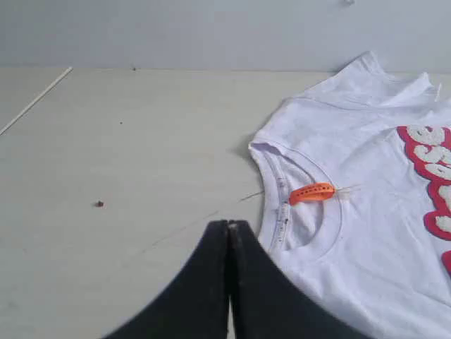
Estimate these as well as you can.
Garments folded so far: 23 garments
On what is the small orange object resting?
On the white garment
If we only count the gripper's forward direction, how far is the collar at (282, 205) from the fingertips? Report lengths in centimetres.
Roughly 22.9 centimetres.
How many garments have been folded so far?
23 garments
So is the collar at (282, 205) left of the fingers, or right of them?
Should be right.
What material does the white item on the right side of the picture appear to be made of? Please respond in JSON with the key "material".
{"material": "fabric"}
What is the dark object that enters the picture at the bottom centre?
The robot's gripper
